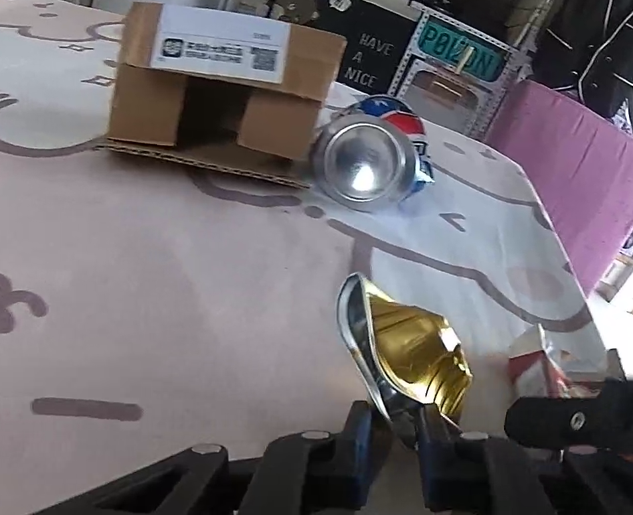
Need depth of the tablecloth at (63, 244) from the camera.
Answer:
204 millimeters
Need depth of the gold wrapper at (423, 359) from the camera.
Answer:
152 millimeters
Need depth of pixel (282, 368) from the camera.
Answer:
187 millimeters
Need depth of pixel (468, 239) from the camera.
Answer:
340 millimeters
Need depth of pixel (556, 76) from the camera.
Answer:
1691 millimeters
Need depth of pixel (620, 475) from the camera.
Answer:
72 millimeters
